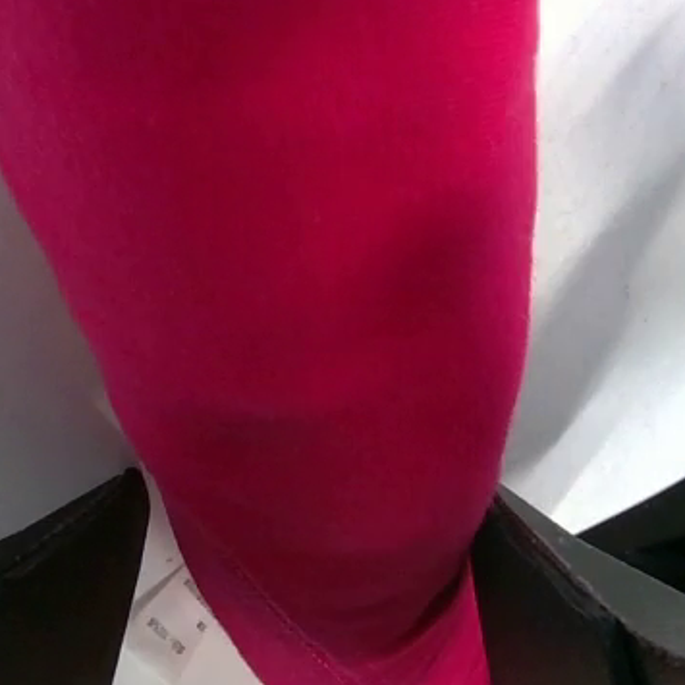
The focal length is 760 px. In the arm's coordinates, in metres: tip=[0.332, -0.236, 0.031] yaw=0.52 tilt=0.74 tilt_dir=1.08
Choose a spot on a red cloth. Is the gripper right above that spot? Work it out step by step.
Red cloth: at (265, 139)
Where the gripper would land: (238, 440)
Gap right in the image ≈ -0.018 m, after correcting for the viewing angle (in raw pixels, the point is right of the landing spot)
Gap up in the image ≈ 0.073 m
Image right, in the arm's axes = (cos(yaw), sin(yaw)) = (cos(0.52), sin(0.52)) = (0.868, 0.497)
Image up, in the arm's axes = (-sin(yaw), cos(yaw)) = (-0.497, 0.868)
Move = gap right × image right + gap up × image up = -0.018 × (0.868, 0.497) + 0.073 × (-0.497, 0.868) = (-0.052, 0.054) m
Target = tip + move = (0.332, -0.236) + (-0.052, 0.054) = (0.280, -0.182) m
Length of the move = √((-0.052)² + 0.054²) = 0.075 m
Lined up (within 0.02 m)? 0.075 ≥ 0.02, so no
